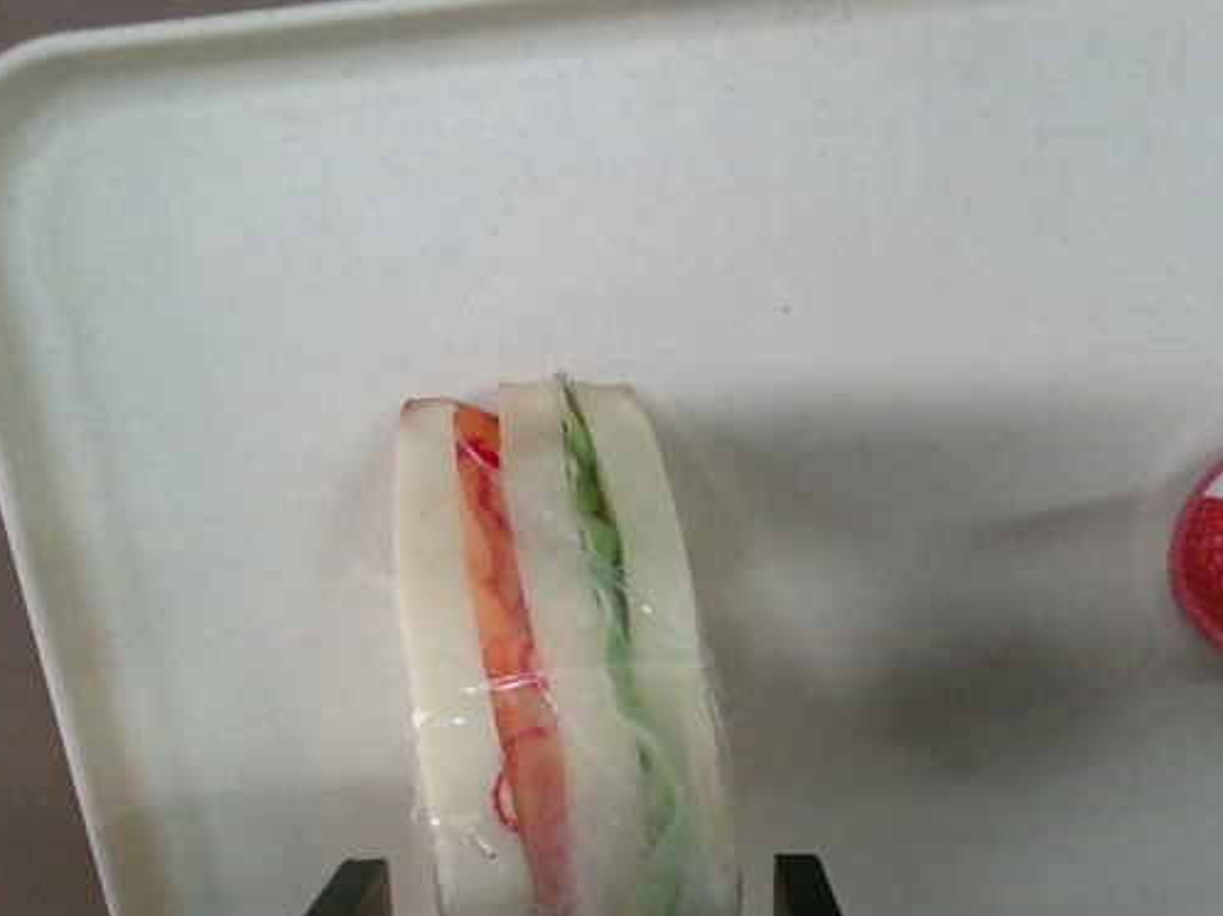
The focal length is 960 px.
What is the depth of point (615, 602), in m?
0.132
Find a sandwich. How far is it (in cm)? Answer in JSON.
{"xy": [563, 752], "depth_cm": 12.3}
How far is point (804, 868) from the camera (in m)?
0.146
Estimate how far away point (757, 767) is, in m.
0.207
